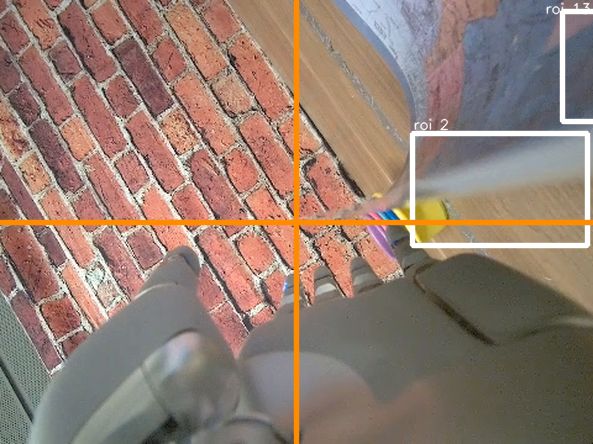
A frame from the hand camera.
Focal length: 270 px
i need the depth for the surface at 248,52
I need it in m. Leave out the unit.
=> 0.597
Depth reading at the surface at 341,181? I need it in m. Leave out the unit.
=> 0.580
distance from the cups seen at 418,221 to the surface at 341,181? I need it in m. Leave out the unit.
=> 0.270
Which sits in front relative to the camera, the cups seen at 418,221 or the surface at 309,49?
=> cups seen at 418,221
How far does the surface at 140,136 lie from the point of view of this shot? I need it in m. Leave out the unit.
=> 0.606
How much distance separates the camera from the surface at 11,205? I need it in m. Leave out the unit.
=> 0.629
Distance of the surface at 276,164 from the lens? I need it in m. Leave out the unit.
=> 0.589
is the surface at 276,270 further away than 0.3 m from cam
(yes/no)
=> Yes.
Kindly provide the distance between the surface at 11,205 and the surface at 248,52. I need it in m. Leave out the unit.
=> 0.659
